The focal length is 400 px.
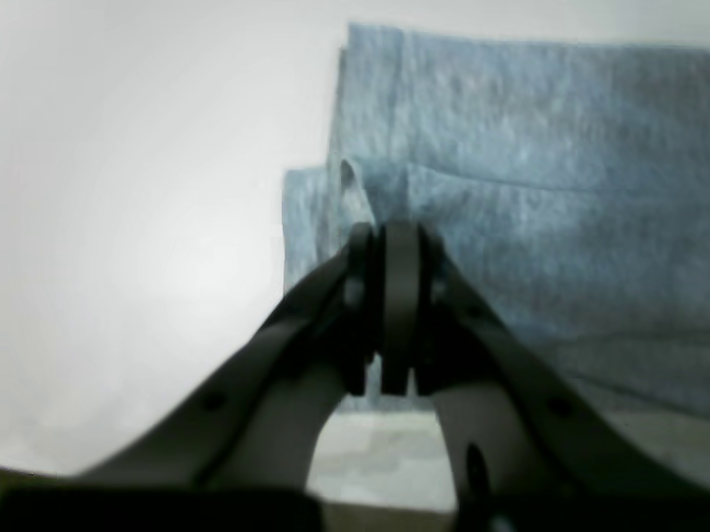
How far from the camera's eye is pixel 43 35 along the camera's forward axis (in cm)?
19.2

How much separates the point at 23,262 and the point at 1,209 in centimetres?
2.6

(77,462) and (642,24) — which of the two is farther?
(77,462)

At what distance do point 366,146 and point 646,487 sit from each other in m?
0.146

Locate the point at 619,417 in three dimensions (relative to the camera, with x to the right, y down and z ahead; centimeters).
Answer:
(10.8, 6.2, 15.2)

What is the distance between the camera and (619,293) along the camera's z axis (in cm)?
14.9

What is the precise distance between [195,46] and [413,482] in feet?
0.702

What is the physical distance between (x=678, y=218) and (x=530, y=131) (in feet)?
0.225

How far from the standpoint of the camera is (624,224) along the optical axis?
0.149 meters

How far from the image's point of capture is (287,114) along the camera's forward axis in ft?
0.573

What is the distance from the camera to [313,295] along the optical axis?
0.091m

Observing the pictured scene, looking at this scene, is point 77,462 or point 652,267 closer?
point 652,267

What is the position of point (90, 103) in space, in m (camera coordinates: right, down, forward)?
(-0.116, -0.072, 0.190)

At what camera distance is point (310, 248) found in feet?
0.568

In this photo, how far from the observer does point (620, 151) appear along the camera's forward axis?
154 mm

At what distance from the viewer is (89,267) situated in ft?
0.647

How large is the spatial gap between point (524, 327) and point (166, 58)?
0.190 meters

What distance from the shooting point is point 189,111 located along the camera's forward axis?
0.182 metres

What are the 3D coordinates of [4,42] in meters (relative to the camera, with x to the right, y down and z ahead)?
(-0.157, -0.101, 0.195)

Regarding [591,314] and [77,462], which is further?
[77,462]

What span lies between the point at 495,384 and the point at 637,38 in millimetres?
164
